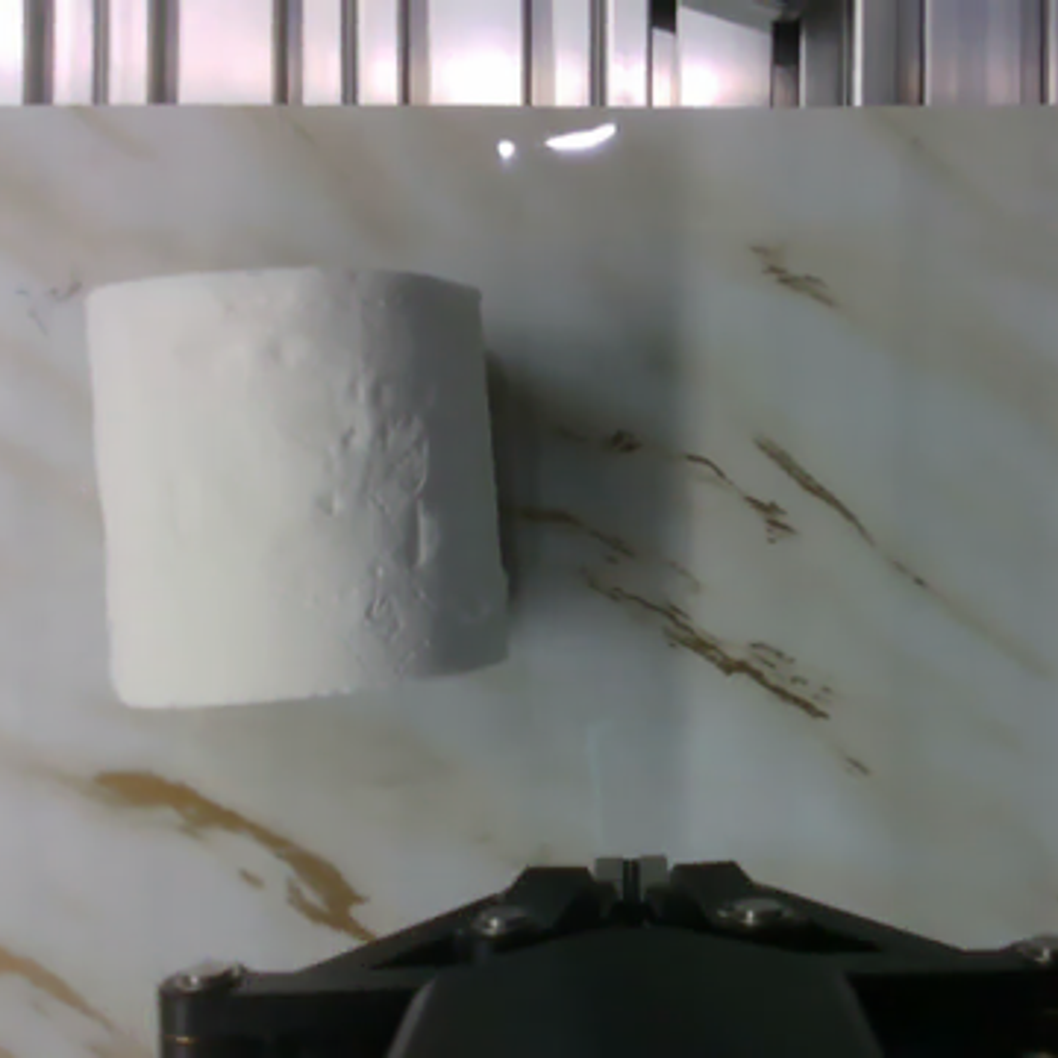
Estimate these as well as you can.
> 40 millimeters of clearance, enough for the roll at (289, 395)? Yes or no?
No.
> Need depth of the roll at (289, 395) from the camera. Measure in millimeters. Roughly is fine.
325 millimeters.
